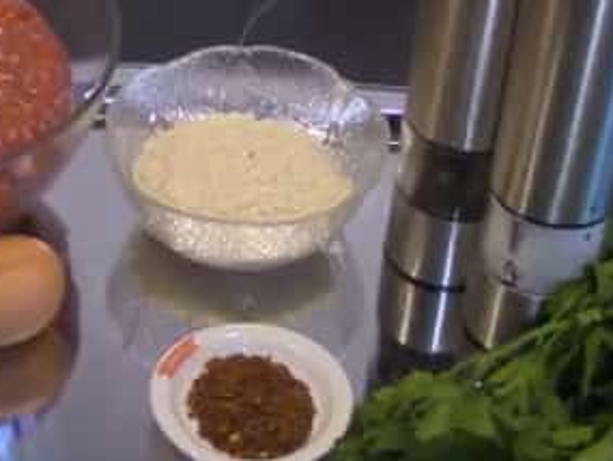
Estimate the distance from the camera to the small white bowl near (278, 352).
The camera is 97.1 centimeters from the small white bowl near (278, 352).
